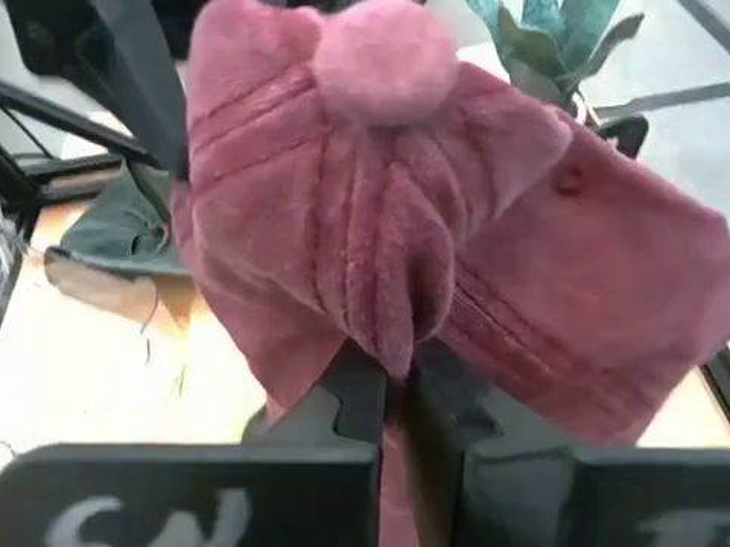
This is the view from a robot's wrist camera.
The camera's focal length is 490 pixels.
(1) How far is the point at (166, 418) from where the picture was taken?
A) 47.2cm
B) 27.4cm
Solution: A)
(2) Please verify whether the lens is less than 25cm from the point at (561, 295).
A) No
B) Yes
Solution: B)
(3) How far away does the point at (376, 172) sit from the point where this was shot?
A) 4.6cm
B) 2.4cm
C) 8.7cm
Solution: C)
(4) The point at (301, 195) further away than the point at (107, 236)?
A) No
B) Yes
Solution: A)
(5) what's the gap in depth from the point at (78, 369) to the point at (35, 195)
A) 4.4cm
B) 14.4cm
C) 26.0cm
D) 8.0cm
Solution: B)
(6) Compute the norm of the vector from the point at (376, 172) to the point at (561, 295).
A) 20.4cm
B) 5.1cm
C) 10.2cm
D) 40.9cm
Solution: B)
